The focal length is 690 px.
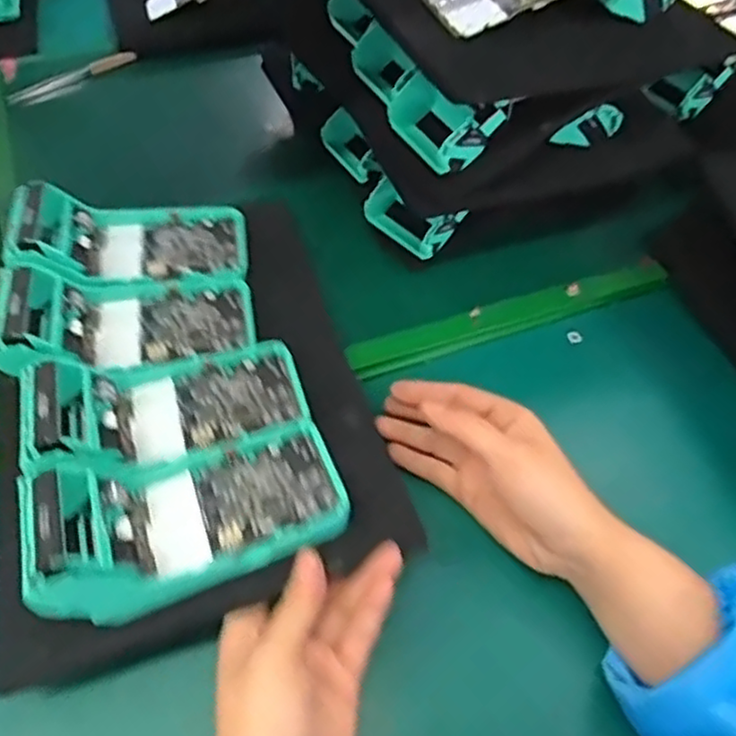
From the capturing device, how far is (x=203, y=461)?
0.42 m

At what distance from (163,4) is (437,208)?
49.2cm

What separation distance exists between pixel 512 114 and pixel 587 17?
105mm

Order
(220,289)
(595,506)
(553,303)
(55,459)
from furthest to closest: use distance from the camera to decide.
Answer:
(553,303)
(220,289)
(595,506)
(55,459)

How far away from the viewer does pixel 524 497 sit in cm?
42.2

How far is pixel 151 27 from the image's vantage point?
744 millimetres

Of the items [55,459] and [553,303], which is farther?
[553,303]

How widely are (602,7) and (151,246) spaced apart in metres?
0.38

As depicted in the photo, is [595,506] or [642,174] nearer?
[595,506]

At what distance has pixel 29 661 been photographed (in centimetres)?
36.6

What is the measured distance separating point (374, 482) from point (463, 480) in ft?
0.23

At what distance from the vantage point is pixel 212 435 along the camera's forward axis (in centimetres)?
44.0

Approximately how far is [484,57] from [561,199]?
0.16 meters

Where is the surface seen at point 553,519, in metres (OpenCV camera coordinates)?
(0.109, 0.089, 0.418)

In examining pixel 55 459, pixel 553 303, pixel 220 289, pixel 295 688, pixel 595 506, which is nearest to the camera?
pixel 295 688

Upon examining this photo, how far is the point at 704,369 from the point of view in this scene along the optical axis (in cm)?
56.6

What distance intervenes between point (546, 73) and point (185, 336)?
312mm

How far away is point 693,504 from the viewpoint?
58.7cm

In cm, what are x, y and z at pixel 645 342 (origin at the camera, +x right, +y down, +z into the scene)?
(22.6, -2.2, 57.6)

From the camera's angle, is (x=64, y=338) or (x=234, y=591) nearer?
(x=234, y=591)

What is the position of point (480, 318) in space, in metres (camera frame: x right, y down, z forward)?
(0.089, -0.040, 0.557)

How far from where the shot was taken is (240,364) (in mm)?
476

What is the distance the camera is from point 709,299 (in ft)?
1.82
